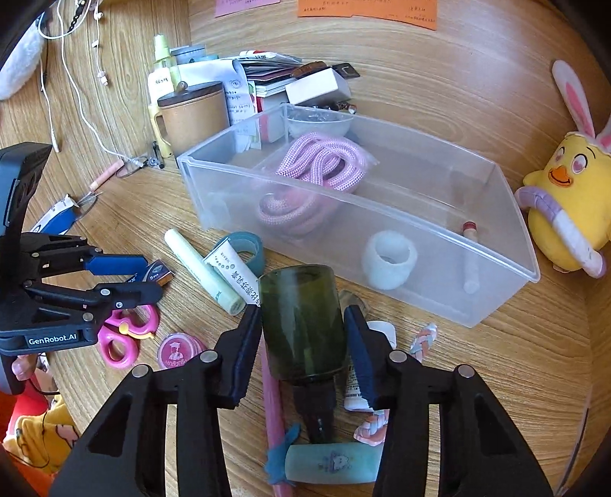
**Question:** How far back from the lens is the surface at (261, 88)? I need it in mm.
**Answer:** The camera is 254 millimetres from the surface at (261, 88).

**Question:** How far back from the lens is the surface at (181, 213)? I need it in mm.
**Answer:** The camera is 232 millimetres from the surface at (181, 213).

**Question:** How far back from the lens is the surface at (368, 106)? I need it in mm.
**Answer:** The camera is 300 millimetres from the surface at (368, 106).

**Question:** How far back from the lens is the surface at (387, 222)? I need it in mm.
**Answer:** The camera is 115 millimetres from the surface at (387, 222).

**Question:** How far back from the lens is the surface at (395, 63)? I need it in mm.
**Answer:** The camera is 231 millimetres from the surface at (395, 63).

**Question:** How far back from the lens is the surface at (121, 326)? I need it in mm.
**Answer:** The camera is 134 millimetres from the surface at (121, 326).

